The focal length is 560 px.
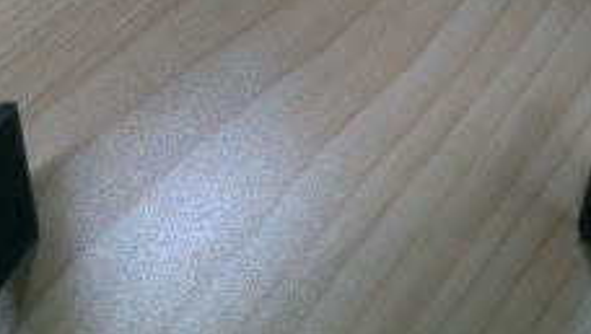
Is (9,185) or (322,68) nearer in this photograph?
(9,185)

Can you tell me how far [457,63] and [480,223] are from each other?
0.04 metres

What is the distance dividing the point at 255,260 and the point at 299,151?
0.03 meters

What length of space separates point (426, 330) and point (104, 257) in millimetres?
66

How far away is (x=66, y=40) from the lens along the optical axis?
127 millimetres

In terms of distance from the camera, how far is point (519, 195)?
12.3 cm

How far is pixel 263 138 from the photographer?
12.3 cm

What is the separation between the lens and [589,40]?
0.448 feet

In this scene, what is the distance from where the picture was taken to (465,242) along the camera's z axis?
0.391ft

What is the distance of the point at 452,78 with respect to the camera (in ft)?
0.43

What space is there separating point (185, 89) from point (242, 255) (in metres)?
0.04

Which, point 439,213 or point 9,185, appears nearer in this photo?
point 9,185

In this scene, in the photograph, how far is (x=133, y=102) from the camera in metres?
0.12

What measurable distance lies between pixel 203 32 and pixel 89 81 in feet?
0.09

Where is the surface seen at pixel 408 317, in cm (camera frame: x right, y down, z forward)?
(2.2, 3.0, 11.4)

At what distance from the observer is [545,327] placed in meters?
0.12

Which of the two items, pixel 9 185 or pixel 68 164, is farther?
pixel 68 164

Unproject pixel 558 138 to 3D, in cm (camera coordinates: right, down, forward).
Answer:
(5.9, -0.7, 12.8)

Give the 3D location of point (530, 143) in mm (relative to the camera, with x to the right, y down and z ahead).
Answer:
(52, -5, 127)

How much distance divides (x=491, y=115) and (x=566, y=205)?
0.03m

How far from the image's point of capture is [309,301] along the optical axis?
0.11 metres
